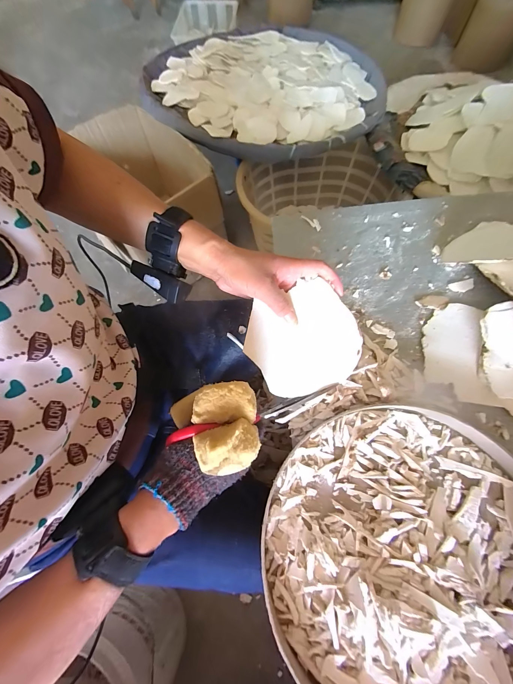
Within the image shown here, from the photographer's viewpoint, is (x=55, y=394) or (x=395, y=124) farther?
(x=395, y=124)

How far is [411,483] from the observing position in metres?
0.316

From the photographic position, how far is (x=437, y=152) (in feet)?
2.739

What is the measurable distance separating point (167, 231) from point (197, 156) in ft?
2.413

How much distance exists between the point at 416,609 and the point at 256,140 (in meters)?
1.136

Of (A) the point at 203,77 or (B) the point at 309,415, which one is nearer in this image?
(B) the point at 309,415

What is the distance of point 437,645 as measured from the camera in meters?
0.257

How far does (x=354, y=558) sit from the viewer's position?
11.51 inches

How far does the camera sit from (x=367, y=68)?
1.061 metres

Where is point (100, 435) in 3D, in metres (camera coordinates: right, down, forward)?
(-0.128, 0.076, 0.224)

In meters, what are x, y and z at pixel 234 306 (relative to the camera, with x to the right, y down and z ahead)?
(-0.041, -0.064, 0.497)

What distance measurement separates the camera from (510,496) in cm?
31.0

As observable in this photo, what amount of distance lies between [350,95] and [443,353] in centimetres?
105.5

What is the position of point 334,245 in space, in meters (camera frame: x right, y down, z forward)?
(0.136, -0.168, 0.476)

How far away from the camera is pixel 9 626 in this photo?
182 millimetres

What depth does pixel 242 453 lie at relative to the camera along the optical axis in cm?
23.4

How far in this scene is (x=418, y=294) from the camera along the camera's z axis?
0.424 meters

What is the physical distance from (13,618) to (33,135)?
34.4cm

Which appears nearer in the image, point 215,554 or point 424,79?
point 215,554

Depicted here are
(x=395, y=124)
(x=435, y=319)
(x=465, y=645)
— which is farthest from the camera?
(x=395, y=124)

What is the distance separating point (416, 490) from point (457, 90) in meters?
1.327

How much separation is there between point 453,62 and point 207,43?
4.869 ft

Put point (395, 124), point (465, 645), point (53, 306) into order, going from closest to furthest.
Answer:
1. point (53, 306)
2. point (465, 645)
3. point (395, 124)
